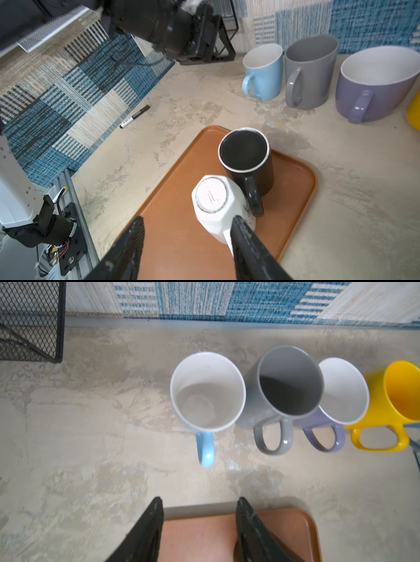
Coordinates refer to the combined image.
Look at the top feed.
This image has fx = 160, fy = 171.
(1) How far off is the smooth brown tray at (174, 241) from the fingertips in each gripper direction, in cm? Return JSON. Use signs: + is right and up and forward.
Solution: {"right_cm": -2.4, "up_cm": -23.3, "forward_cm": 13.5}
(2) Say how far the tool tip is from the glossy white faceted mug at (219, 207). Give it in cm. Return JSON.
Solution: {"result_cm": 12.7}
